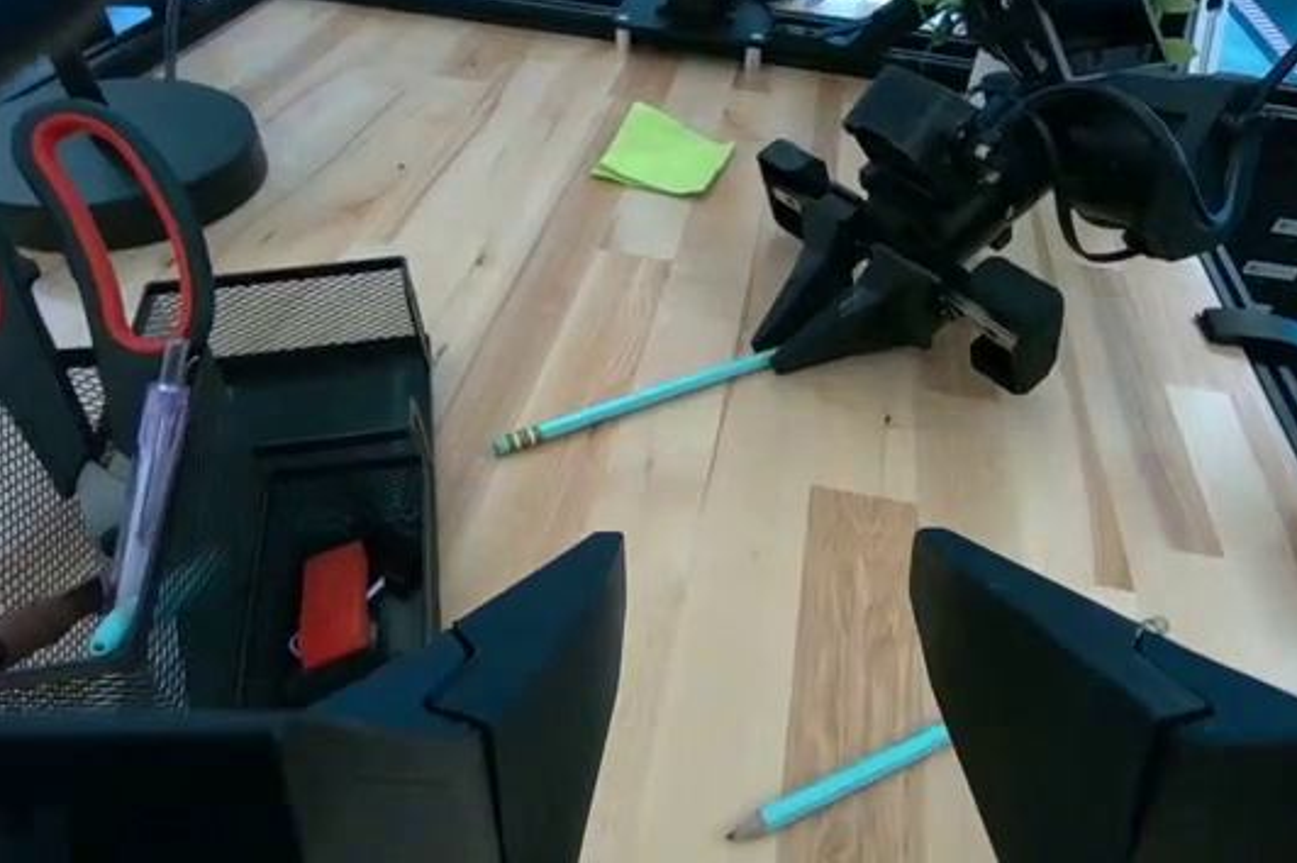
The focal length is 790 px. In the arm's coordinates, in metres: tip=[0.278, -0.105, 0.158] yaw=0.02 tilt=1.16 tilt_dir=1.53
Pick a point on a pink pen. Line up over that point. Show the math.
Pink pen: at (149, 496)
Spot straight below the gripper: below the picture
Error right in the picture ≈ -0.139 m
Error up in the picture ≈ 0.062 m
Picture right, in the arm's axes = (cos(yaw), sin(yaw)) = (cos(0.02), sin(0.02)) = (1.000, 0.020)
Picture up, in the arm's axes = (-sin(yaw), cos(yaw)) = (-0.020, 1.000)
Move = error right × picture right + error up × picture up = -0.139 × (1.000, 0.020) + 0.062 × (-0.020, 1.000) = (-0.140, 0.059) m
Target = tip + move = (0.278, -0.105) + (-0.140, 0.059) = (0.138, -0.046) m
Length of the move = √((-0.140)² + 0.059²) = 0.152 m
Lined up before moving (within 0.02 m)? 0.152 ≥ 0.02, so no
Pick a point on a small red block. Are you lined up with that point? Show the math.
Small red block: at (337, 593)
Spot straight below the gripper: below the picture
Error right in the picture ≈ -0.116 m
Error up in the picture ≈ 0.086 m
Picture right, in the arm's axes = (cos(yaw), sin(yaw)) = (cos(0.02), sin(0.02)) = (1.000, 0.020)
Picture up, in the arm's axes = (-sin(yaw), cos(yaw)) = (-0.020, 1.000)
Move = error right × picture right + error up × picture up = -0.116 × (1.000, 0.020) + 0.086 × (-0.020, 1.000) = (-0.118, 0.084) m
Target = tip + move = (0.278, -0.105) + (-0.118, 0.084) = (0.160, -0.021) m
Length of the move = √((-0.118)² + 0.084²) = 0.145 m
Lined up (within 0.02 m)? 0.145 ≥ 0.02, so no
